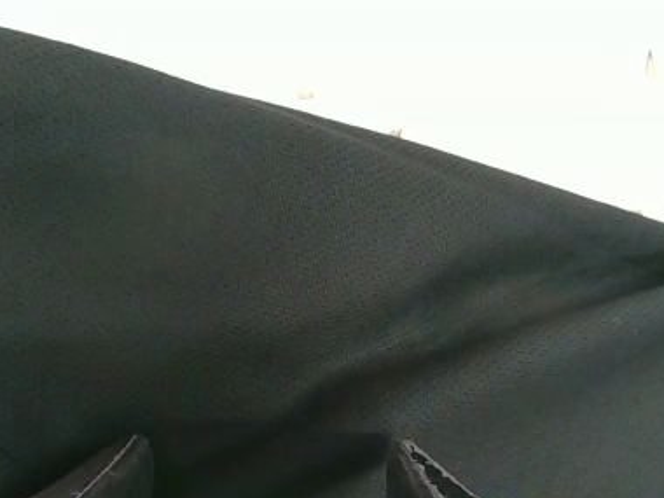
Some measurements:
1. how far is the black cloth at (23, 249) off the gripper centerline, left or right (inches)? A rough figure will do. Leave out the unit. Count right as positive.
-2
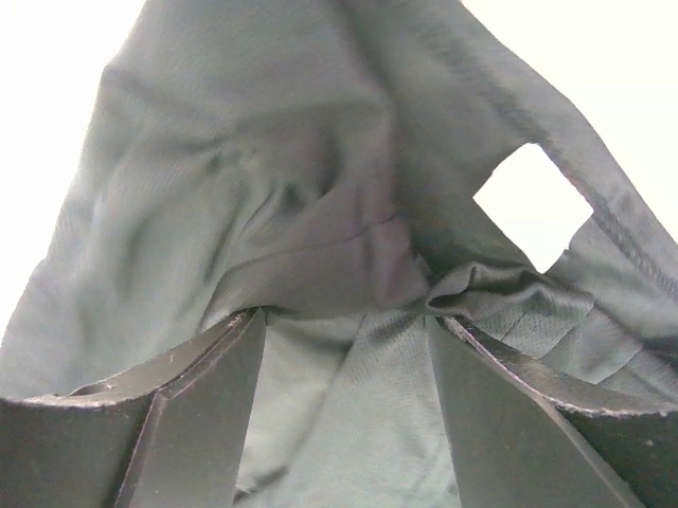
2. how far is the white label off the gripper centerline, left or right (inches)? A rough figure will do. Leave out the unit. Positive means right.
2
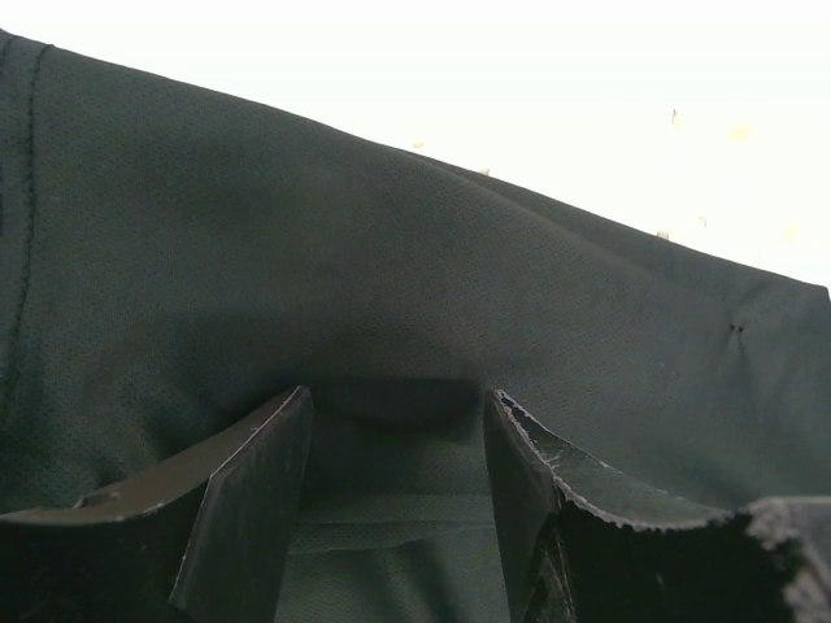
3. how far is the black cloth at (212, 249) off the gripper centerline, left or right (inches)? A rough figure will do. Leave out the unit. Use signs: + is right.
-2
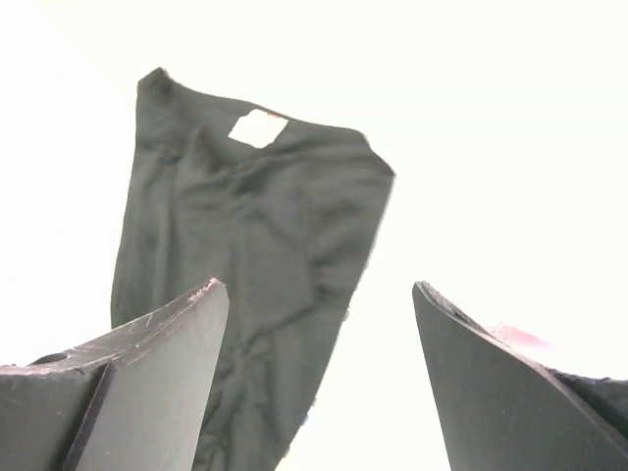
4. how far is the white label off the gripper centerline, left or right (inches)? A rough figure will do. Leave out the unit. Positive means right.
-2
